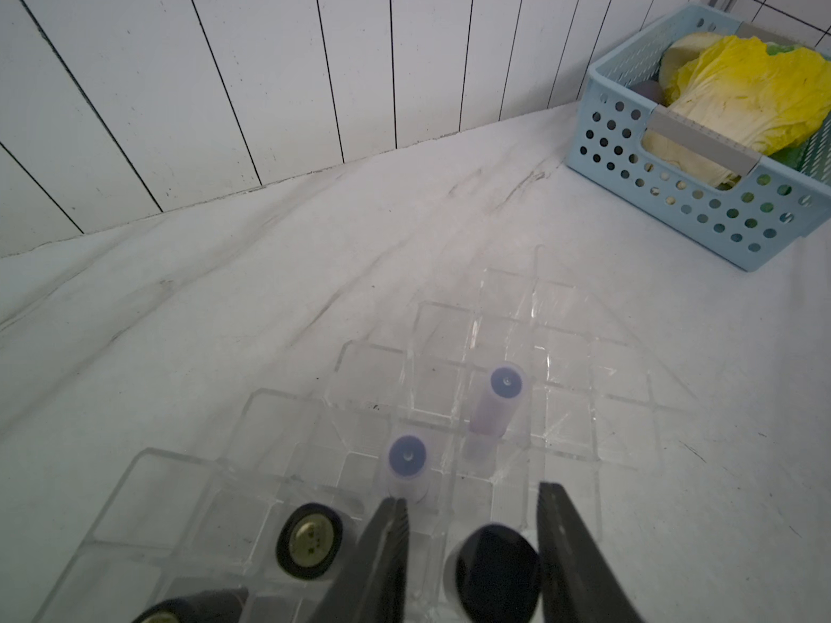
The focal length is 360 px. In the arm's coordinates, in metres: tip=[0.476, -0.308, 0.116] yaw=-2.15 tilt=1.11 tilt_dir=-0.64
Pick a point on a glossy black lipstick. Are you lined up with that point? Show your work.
Glossy black lipstick: pixel (495, 573)
Going straight down, the gripper lands at: (426, 544)
Gap right in the image ≈ 0.007 m
Gap up in the image ≈ -0.013 m
Image right, in the arm's axes = (cos(yaw), sin(yaw)) = (cos(-2.15), sin(-2.15)) = (-0.547, -0.837)
Image up, in the arm's axes = (-sin(yaw), cos(yaw)) = (0.837, -0.547)
Move = gap right × image right + gap up × image up = 0.007 × (-0.547, -0.837) + (-0.013) × (0.837, -0.547) = (-0.015, 0.001) m
Target = tip + move = (0.476, -0.308) + (-0.015, 0.001) = (0.461, -0.307) m
Length of the move = √((-0.015)² + 0.001²) = 0.015 m
Lined up (within 0.02 m)? 0.015 < 0.02, so yes
